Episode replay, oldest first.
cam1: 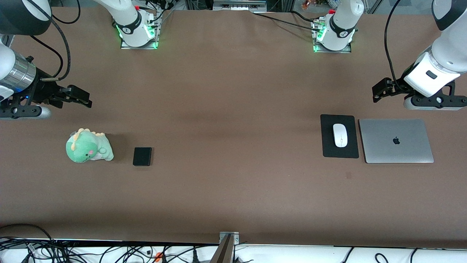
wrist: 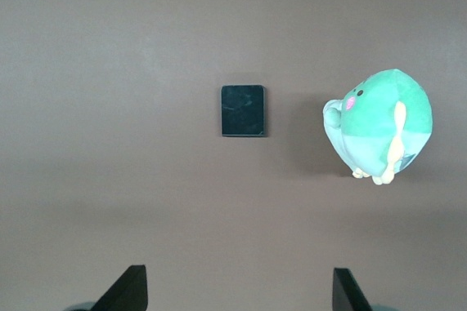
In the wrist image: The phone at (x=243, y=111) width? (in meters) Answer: 0.074
